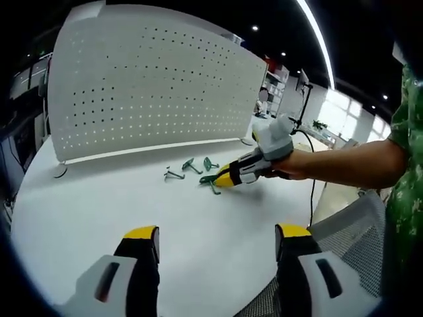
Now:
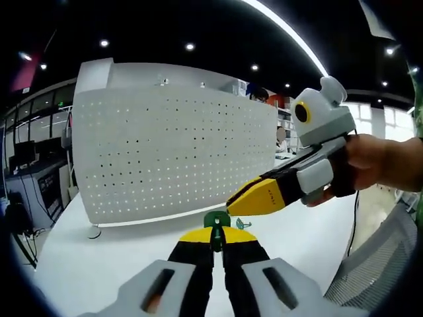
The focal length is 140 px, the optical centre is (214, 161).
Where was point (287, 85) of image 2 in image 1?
[283, 54]
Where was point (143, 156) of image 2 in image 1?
[118, 92]
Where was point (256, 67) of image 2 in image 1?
[257, 28]
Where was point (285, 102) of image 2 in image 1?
[277, 68]
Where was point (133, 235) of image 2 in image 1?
[100, 177]
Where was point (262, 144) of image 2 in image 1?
[242, 98]
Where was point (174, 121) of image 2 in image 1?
[155, 59]
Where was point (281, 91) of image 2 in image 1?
[276, 58]
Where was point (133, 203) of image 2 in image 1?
[102, 143]
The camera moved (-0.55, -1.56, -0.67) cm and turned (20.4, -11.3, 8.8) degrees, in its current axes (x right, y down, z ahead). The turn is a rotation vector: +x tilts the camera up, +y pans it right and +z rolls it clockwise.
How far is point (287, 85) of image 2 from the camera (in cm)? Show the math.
Match in image 1: (283, 54)
Lens distortion: too large to triangulate
Depth by eye ≈ 359.8 cm
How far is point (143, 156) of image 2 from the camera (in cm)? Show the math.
Match in image 1: (118, 92)
Lens distortion: too large to triangulate
Depth by eye ≈ 31.6 cm
